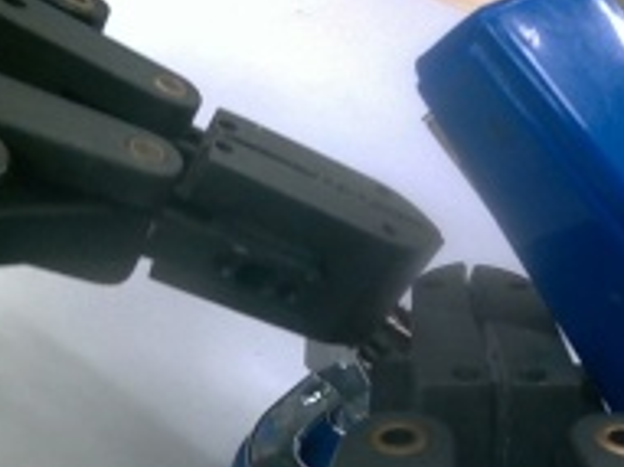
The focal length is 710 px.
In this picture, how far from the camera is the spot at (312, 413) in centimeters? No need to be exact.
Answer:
13 centimeters
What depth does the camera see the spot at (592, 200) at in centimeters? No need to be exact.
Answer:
7 centimeters
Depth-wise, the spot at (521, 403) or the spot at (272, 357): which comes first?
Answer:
The spot at (521, 403)
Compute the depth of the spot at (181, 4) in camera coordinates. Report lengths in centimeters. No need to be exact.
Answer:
32 centimeters
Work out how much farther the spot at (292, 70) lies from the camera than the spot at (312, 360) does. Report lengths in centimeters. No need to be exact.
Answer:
13 centimeters
